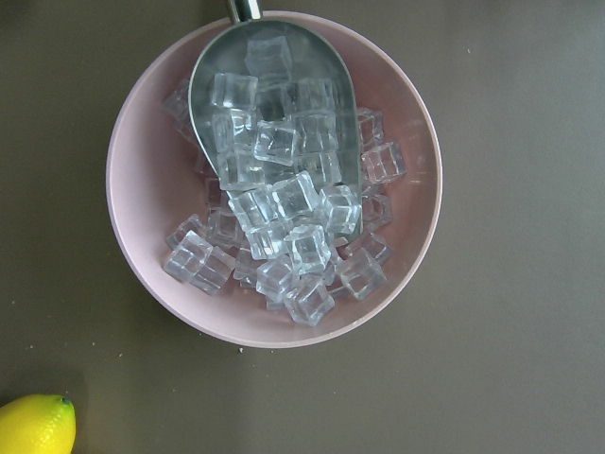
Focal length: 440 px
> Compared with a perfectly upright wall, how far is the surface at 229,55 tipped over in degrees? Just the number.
38
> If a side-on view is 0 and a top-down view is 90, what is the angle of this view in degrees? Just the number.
89
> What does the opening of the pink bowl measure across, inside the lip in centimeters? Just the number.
19
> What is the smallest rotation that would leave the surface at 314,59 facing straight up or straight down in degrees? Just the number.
63
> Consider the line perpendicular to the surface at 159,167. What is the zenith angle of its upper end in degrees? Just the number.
70
